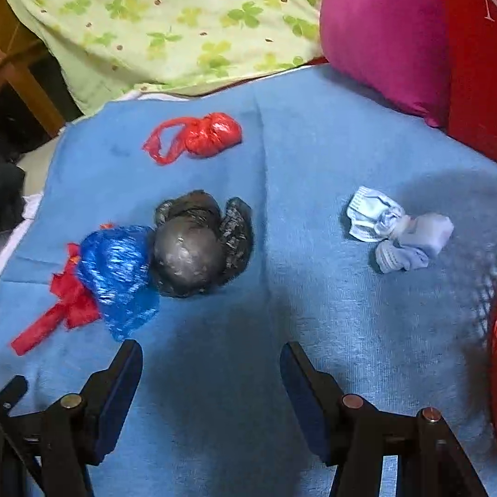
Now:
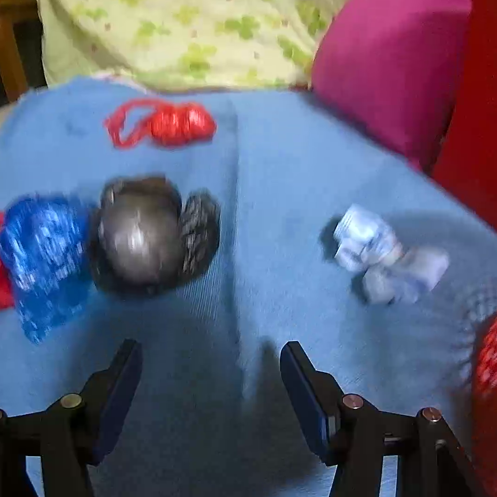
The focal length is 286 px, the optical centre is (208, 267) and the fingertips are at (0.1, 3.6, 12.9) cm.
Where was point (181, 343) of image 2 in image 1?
[230, 331]
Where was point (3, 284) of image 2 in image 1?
[88, 302]
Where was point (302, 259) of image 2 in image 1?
[324, 242]
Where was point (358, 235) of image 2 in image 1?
[368, 213]
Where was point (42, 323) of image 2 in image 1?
[125, 327]
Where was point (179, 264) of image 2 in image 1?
[223, 264]
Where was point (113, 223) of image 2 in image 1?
[164, 244]
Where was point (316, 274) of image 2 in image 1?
[336, 253]
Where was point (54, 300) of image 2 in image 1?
[132, 308]
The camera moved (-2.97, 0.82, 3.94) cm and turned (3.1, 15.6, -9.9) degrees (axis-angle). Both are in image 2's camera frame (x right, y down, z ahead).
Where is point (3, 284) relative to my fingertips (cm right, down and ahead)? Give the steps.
In image 1: (88, 302)
Lens distortion: too large to triangulate
Estimated depth: about 17.8 cm
Right of the camera: about -15.8 cm
Down from the camera: about 1.3 cm
From the fingertips = (right, down, depth) - fingertips = (-15.8, 1.3, 17.8) - (0.1, 3.6, 12.9) = (-15.9, -2.3, 4.9) cm
Between the fingers? no
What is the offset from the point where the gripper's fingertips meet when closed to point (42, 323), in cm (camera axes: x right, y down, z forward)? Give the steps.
In image 1: (125, 327)
Lens distortion: too large to triangulate
Estimated depth: about 15.8 cm
Right of the camera: about -10.6 cm
Down from the camera: about 3.6 cm
From the fingertips = (right, down, depth) - fingertips = (-10.6, 3.6, 15.8) - (0.1, 3.6, 12.9) = (-10.7, 0.0, 2.9) cm
Between the fingers? no
